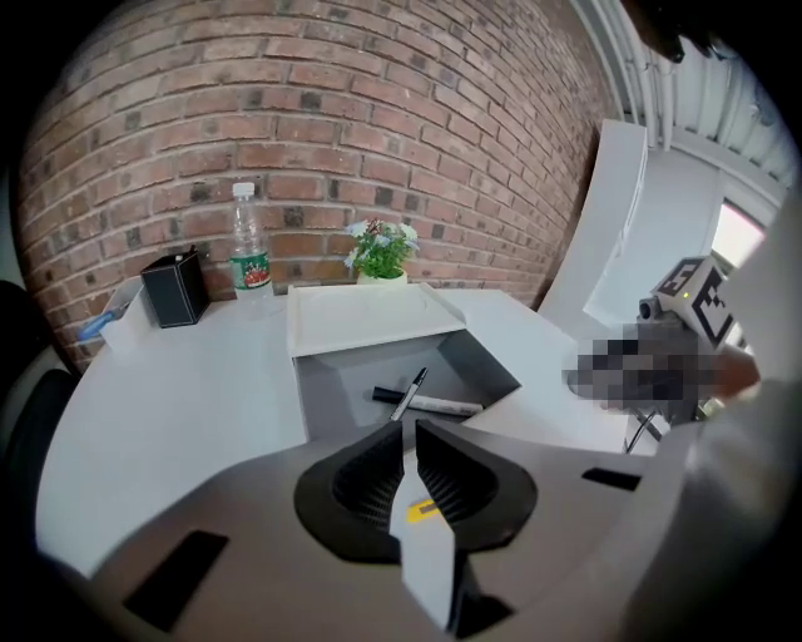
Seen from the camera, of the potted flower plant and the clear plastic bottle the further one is the potted flower plant.
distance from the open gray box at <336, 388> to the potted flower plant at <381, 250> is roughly 25 cm
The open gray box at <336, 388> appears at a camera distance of 22 cm.
